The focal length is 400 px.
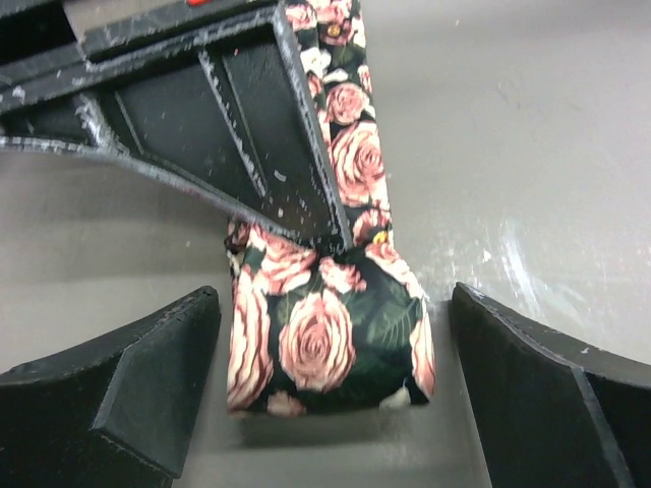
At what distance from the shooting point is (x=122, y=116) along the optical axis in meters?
0.12

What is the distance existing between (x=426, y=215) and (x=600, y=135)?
9.2 cm

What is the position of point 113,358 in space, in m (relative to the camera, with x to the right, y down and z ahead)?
(-0.045, 0.024, 0.082)

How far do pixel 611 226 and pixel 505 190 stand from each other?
0.04m

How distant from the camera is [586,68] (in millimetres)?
194

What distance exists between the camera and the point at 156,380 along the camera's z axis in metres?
0.10

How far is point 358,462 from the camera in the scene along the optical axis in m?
0.13

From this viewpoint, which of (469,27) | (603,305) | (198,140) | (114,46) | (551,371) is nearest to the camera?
(551,371)

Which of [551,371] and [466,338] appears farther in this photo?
[466,338]

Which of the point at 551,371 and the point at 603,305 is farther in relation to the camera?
the point at 603,305

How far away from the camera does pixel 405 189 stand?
0.17 meters

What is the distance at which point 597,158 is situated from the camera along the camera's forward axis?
0.570 feet

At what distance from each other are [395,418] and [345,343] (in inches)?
2.00

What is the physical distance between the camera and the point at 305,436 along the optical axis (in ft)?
0.44

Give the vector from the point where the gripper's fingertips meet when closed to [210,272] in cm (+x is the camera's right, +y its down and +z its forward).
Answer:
(-4.9, -0.8, 0.8)

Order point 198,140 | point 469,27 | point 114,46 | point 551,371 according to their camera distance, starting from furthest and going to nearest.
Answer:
point 469,27, point 198,140, point 114,46, point 551,371

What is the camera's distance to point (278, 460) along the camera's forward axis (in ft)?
0.43

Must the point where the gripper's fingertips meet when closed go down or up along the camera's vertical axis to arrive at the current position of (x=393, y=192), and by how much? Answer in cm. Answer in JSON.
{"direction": "up", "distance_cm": 4.1}

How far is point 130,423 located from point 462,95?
0.608 feet

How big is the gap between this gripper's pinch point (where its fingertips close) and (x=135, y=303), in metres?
0.08

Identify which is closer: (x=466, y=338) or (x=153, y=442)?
(x=153, y=442)

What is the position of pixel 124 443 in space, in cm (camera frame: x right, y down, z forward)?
(-4.4, 4.3, 8.5)

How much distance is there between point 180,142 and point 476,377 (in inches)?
4.58

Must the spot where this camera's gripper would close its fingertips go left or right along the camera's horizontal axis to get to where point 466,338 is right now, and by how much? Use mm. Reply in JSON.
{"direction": "right", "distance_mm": 44}

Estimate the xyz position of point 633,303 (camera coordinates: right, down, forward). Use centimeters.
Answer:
(11.5, 2.2, 14.9)

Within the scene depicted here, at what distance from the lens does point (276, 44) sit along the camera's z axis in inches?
4.41

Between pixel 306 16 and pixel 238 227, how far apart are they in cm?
11.4
